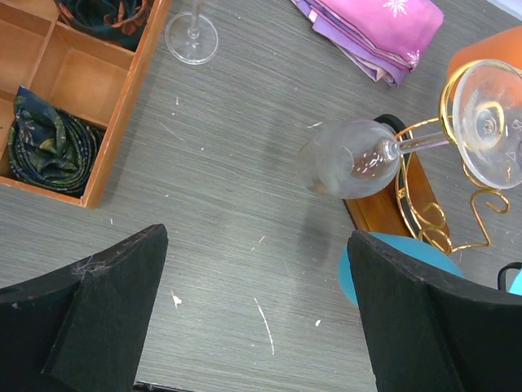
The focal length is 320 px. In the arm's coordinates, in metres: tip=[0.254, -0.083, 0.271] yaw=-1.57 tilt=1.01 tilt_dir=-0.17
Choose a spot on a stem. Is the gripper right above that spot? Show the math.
Stem: at (194, 14)
Where the gripper would land: (203, 231)
Gap right in the image ≈ -0.024 m
Gap up in the image ≈ 0.240 m
Image right, in the arm's axes = (cos(yaw), sin(yaw)) = (cos(-1.57), sin(-1.57)) = (0.001, -1.000)
Image up, in the arm's axes = (-sin(yaw), cos(yaw)) = (1.000, 0.001)
Move = gap right × image right + gap up × image up = -0.024 × (0.001, -1.000) + 0.240 × (1.000, 0.001) = (0.240, 0.024) m
Target = tip + move = (0.254, -0.083) + (0.240, 0.024) = (0.494, -0.059) m
Length of the move = √(0.240² + 0.024²) = 0.241 m
Lined up (within 0.02 m)? 0.241 ≥ 0.02, so no
